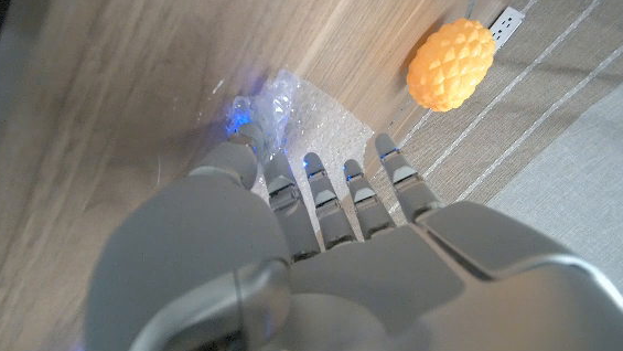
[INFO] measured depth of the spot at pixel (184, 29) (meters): 0.10
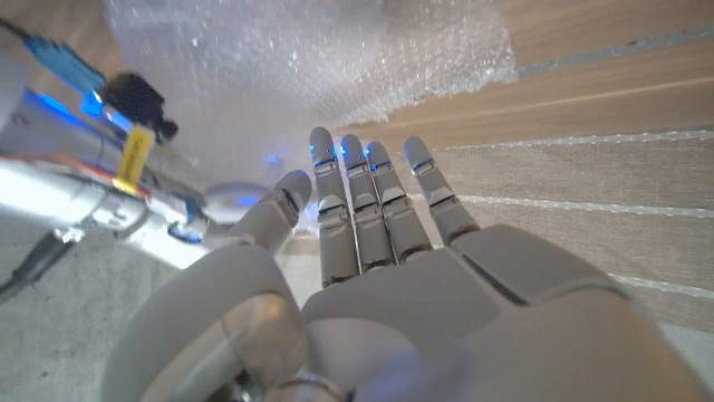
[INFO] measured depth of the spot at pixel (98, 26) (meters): 0.23
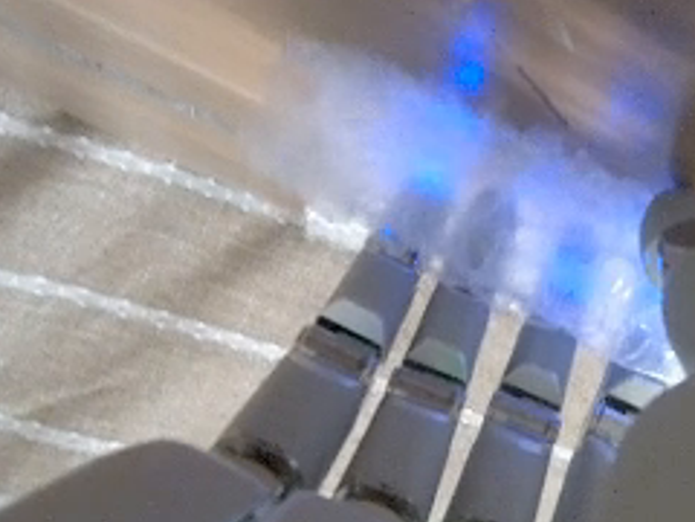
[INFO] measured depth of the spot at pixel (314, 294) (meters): 0.60
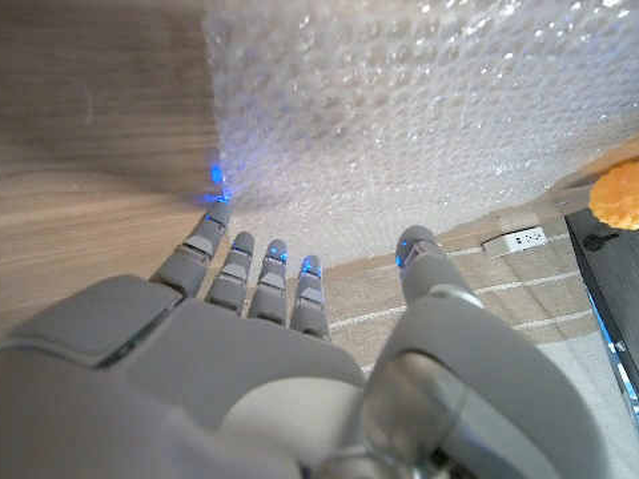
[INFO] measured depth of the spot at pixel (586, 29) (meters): 0.15
